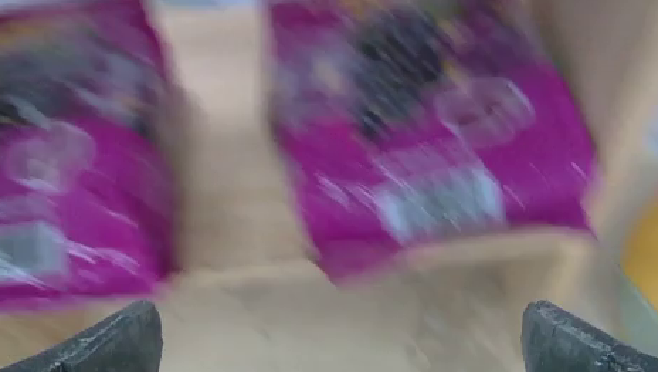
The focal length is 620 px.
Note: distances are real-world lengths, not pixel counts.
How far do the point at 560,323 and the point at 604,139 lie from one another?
152 millimetres

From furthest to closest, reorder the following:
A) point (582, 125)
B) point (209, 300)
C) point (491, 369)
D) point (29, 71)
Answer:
1. point (209, 300)
2. point (491, 369)
3. point (29, 71)
4. point (582, 125)

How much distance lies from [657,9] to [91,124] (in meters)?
0.24

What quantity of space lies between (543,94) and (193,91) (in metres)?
0.21

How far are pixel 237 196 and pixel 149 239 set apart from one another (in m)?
0.06

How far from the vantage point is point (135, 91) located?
12.35 inches

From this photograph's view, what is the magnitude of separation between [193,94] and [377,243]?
179 millimetres

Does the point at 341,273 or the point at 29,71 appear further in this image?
the point at 29,71

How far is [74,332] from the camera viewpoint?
1.719 ft

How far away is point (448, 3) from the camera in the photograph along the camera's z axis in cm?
31.4

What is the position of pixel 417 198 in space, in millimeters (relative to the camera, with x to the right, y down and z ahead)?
(37, 6, 257)

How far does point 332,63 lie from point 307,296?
0.911ft

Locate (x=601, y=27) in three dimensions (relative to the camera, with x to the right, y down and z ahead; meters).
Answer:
(0.108, -0.062, 0.247)

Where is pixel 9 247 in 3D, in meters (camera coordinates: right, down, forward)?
(-0.145, 0.028, 0.280)

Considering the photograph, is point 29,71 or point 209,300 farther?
point 209,300

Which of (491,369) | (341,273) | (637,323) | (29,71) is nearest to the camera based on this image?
(341,273)

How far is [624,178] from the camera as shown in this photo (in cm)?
26.3

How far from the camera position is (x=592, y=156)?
10.13 inches

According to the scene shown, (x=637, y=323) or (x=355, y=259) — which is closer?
(x=355, y=259)

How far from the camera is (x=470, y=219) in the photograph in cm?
25.7

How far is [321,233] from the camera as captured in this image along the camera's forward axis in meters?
0.27

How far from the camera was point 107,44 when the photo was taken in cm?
32.2

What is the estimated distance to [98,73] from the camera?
309mm
